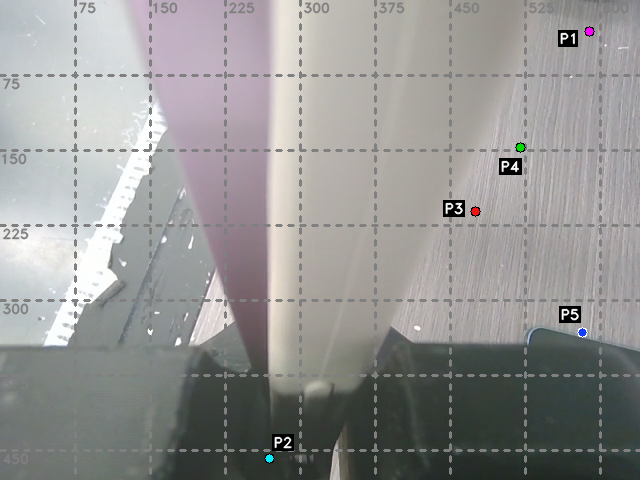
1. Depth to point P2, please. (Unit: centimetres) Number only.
7.8
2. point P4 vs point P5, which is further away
point P4
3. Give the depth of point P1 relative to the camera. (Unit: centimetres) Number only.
41.2
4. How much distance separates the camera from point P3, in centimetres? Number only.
36.4
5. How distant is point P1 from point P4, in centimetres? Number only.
16.2
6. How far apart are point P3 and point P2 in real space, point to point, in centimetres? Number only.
33.3
